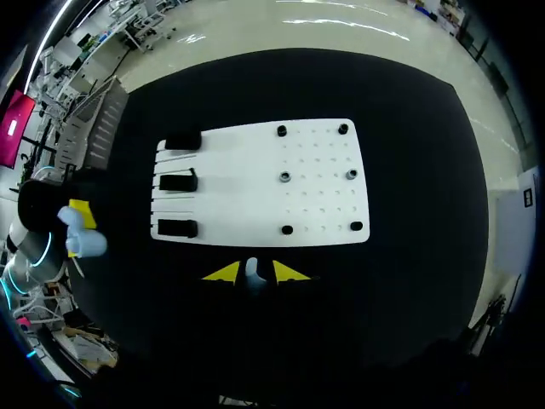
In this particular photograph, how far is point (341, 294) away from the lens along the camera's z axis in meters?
0.181

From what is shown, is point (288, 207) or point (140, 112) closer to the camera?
point (288, 207)

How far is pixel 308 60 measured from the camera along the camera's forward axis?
0.786ft

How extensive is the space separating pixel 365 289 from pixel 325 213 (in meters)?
0.112

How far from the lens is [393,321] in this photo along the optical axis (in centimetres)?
15.6

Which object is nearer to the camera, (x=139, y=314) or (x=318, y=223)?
(x=318, y=223)

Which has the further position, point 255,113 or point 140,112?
point 140,112

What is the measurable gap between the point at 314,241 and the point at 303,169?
85 mm

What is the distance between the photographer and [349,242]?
0.188m

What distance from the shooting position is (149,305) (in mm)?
218

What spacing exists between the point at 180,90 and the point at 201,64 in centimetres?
7.8

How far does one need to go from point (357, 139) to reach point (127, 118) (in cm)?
45.9

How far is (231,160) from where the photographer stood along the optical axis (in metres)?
0.226

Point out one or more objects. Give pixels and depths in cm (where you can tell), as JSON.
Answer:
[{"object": "small pale earbud", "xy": [253, 268]}, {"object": "board", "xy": [263, 205], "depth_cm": 21.1}, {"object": "case", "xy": [83, 240]}]

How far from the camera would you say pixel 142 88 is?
309mm

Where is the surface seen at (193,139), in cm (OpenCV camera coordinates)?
(-9.0, -7.9, 21.6)

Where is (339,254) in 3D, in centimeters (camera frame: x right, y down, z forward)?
(8.9, 6.4, 18.9)

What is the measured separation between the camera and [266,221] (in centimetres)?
20.8
